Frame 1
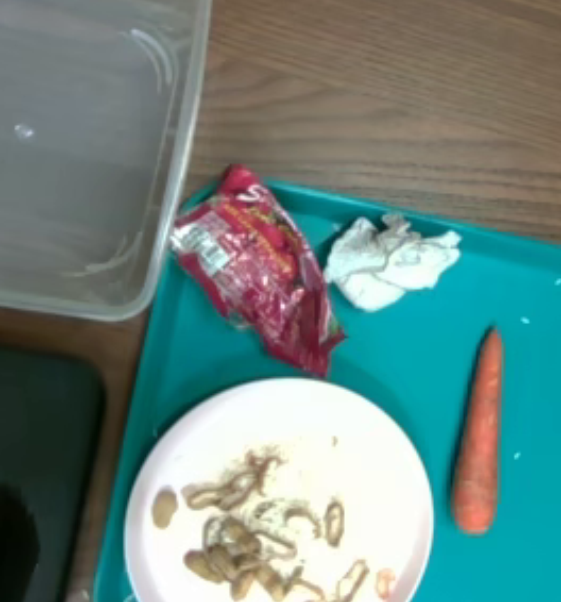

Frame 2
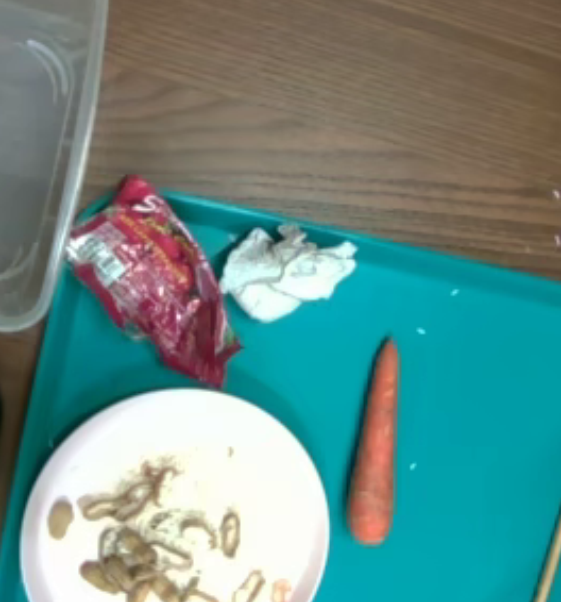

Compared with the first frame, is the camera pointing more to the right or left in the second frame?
right

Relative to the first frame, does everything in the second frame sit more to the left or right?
left

